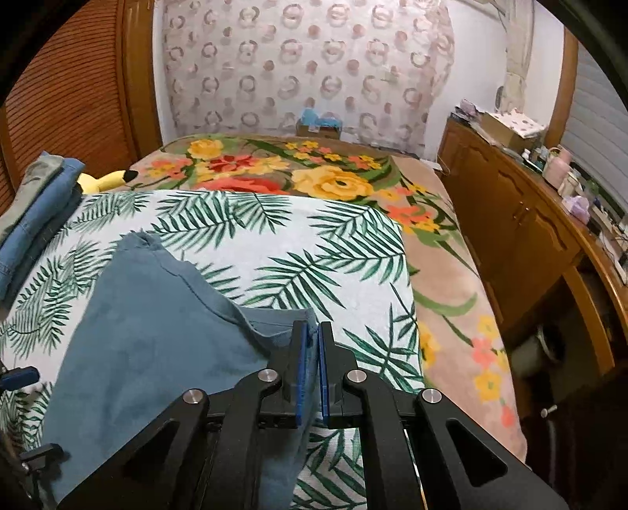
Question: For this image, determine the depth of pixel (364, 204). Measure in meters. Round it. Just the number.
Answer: 0.76

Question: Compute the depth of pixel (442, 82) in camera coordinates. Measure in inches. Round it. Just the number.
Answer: 47

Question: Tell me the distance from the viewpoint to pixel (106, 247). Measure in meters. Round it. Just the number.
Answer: 0.21

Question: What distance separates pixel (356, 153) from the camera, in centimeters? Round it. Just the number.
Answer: 107

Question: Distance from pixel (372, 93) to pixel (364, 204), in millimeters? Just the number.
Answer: 1232

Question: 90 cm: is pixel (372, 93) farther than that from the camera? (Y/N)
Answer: Y

